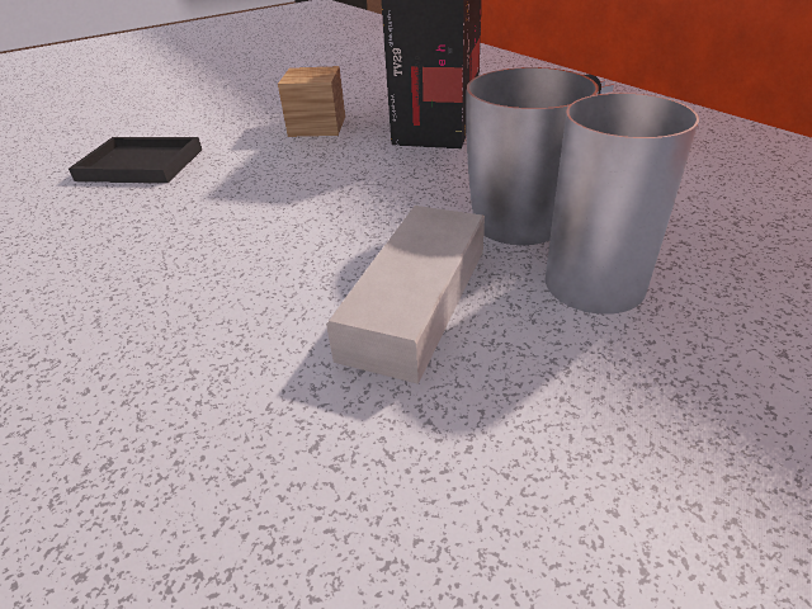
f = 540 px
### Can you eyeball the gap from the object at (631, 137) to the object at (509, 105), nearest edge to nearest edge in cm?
1.4

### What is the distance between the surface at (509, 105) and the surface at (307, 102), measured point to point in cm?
21.8

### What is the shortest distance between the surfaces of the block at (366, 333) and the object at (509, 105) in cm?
1.4

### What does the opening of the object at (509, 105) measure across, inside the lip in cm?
7.4

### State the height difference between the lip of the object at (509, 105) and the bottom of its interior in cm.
8.7

